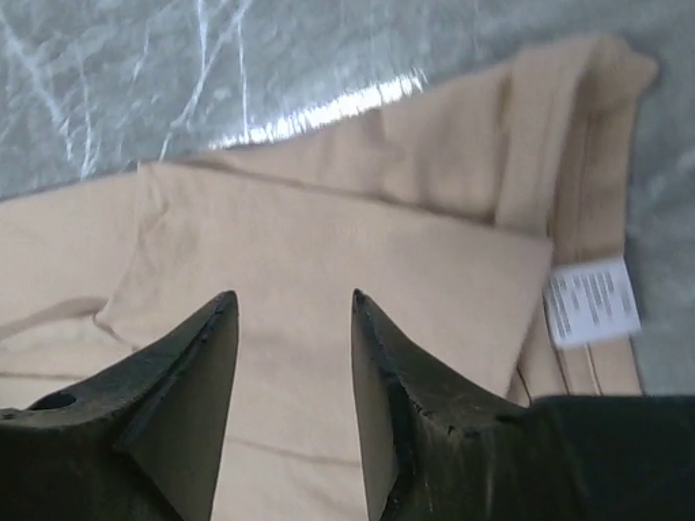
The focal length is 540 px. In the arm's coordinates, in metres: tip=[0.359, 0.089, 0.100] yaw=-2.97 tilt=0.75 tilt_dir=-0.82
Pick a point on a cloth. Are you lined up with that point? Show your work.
Cloth: at (431, 202)
Spot straight below the gripper: (395, 235)
Offset right in the picture: about 0.015 m
Offset up in the picture: about 0.015 m
Picture right, in the arm's axes = (cos(yaw), sin(yaw)) = (cos(-2.97), sin(-2.97)) = (-0.985, -0.171)
Picture up, in the arm's axes = (-sin(yaw), cos(yaw)) = (0.171, -0.985)
Move = offset right * picture right + offset up * picture up = 0.015 * (-0.985, -0.171) + 0.015 * (0.171, -0.985) = (-0.012, -0.017) m
Goal = tip + move = (0.359, 0.089) + (-0.012, -0.017) = (0.347, 0.072) m
Length of the move = sqrt((-0.012)^2 + (-0.017)^2) = 0.021 m
Lined up (within 0.02 m)? 0.021 >= 0.02, so no
